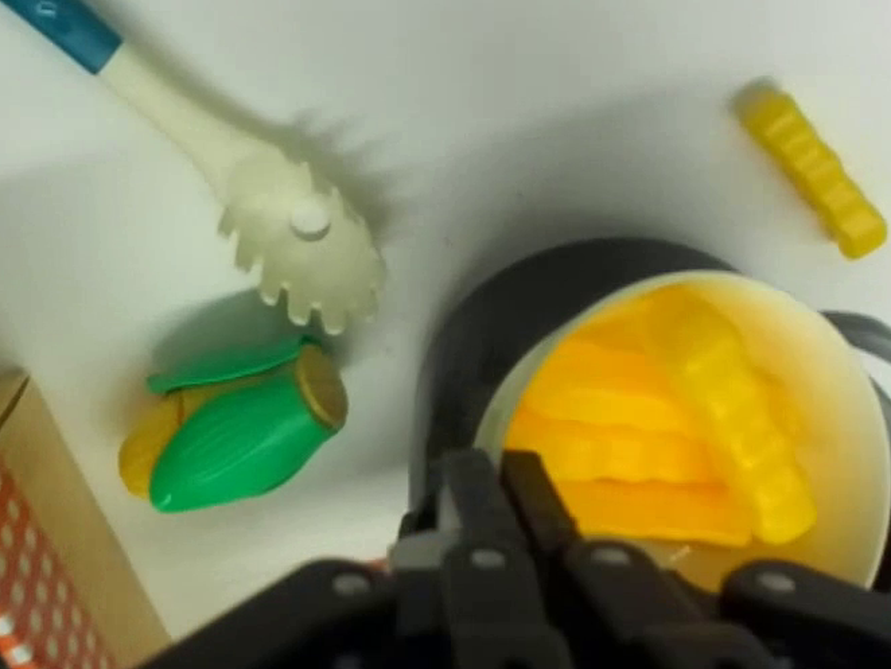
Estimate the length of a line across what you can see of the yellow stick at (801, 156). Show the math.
True span ≈ 5.6 cm
Edges: (747, 86), (874, 251)
Apparent span = √((874 − 747)² + (251 − 86)²) = 208 px
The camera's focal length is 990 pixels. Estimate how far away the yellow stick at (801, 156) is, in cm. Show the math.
Distance = focal length × true span / apparent span = 990 × 5.6 / 208 = 26.7 cm
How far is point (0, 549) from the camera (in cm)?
25.5
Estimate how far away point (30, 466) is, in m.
0.296
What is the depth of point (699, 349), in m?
0.185
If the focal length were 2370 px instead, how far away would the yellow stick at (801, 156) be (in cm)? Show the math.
Distance = focal length × true span / apparent span = 2370 × 5.6 / 208 = 63.8 cm
